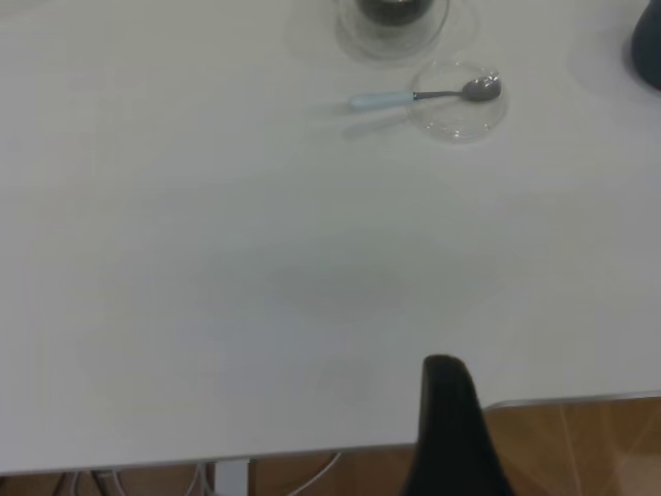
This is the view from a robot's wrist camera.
What's the distance from my viewpoint to the blue spoon at [413, 97]?
Answer: 57.5 cm.
Depth of the wooden floor at [578, 443] minus depth of pixel [384, 303]?
Answer: 91.7 cm.
Given pixel [9, 69] and pixel [600, 357], return the one farther from the camera.
Answer: Pixel [9, 69].
What distance is pixel [40, 336] from the camera at?
Answer: 49.2 cm.
Compute the depth of pixel [23, 305] in camera coordinates.
Answer: 50.3 cm.
